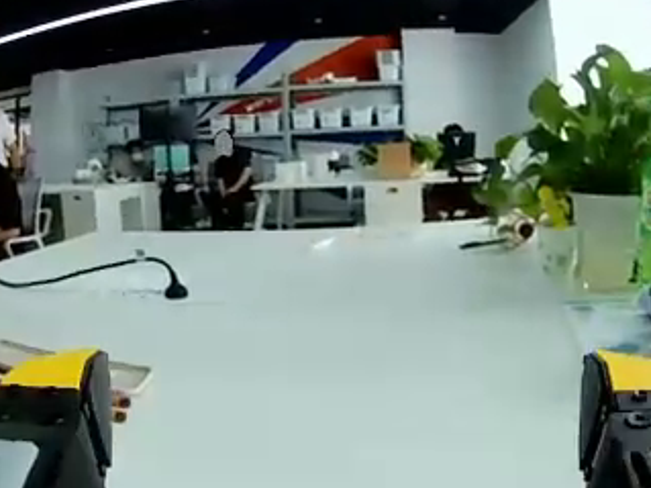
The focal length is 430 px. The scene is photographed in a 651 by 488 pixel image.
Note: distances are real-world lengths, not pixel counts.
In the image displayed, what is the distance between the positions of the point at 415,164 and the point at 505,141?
7.432 ft

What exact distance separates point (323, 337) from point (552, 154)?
45.5 centimetres

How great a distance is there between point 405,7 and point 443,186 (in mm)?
2747

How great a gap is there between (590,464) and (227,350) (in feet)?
1.367

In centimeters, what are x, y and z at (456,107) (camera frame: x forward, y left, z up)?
(459.8, -150.3, 154.1)

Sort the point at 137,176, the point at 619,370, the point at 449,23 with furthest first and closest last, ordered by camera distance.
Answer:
1. the point at 449,23
2. the point at 137,176
3. the point at 619,370

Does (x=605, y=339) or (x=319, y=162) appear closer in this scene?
(x=605, y=339)

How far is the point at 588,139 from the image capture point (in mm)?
548

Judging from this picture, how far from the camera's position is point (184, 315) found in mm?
556

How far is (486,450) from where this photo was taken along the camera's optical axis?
0.856ft

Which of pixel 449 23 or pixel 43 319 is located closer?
pixel 43 319

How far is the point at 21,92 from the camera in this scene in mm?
4492

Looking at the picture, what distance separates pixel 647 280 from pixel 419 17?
16.479 feet

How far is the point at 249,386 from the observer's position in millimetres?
377

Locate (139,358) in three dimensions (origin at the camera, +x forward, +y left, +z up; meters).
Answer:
(0.423, 0.197, -0.129)

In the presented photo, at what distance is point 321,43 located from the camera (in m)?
4.765

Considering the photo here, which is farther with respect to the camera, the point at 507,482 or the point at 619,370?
the point at 507,482

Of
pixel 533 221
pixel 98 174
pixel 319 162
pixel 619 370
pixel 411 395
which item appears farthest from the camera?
pixel 98 174

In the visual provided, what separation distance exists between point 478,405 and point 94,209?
11.338 ft

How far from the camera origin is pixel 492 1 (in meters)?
3.932

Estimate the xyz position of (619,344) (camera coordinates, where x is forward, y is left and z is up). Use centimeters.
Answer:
(35.4, -28.9, -11.6)

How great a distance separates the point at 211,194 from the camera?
4.441 meters

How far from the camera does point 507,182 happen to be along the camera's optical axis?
0.693 m
